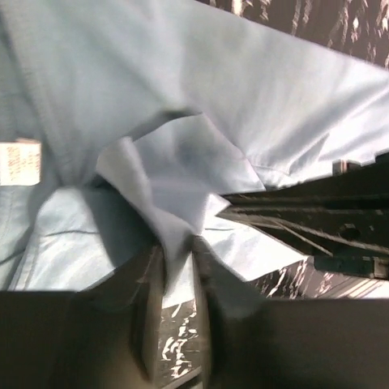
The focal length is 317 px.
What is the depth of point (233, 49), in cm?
23.0
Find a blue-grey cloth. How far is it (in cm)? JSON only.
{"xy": [164, 194], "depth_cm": 23.1}
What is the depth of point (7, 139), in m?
0.168
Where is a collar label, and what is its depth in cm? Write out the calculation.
Location: (17, 152)
Opposite edges: (19, 139), (19, 185)
Apparent span = 185 - 139 = 46 px
Actual span ≈ 2.6 cm
Depth = focal length × actual span / apparent span = 317 × 2.6 / 46 = 17.9 cm
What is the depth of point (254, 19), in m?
0.233
